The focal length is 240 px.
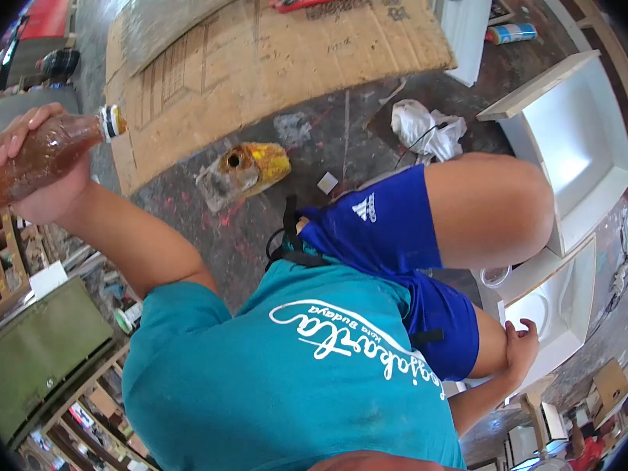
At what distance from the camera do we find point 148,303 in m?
0.231

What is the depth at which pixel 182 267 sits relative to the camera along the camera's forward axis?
28.3 cm

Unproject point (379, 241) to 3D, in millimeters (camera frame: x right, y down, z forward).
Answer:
(92, 9, 331)

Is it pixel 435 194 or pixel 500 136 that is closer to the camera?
pixel 435 194

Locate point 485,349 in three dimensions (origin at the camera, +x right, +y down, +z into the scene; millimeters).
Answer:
(355, 234, 365)

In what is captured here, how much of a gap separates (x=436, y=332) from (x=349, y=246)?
272 millimetres

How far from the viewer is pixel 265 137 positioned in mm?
698

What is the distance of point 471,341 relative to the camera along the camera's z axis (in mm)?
388

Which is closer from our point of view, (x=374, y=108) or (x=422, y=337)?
(x=422, y=337)

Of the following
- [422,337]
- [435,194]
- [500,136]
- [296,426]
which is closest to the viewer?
[296,426]

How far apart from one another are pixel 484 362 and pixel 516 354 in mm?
78

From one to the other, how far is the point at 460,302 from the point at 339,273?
300 mm

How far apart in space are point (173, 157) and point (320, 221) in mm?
297

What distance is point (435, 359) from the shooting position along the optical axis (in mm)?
413

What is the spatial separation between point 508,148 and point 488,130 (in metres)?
0.084

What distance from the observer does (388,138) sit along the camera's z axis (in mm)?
623

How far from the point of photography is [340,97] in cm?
61.4

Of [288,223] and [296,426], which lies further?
[288,223]

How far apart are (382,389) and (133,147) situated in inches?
23.31

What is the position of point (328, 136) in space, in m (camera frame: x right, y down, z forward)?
(0.043, -0.290, 0.669)

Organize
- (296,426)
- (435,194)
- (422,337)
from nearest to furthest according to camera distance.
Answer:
1. (296,426)
2. (435,194)
3. (422,337)

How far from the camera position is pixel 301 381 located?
0.171m

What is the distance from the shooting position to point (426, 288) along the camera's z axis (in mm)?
485
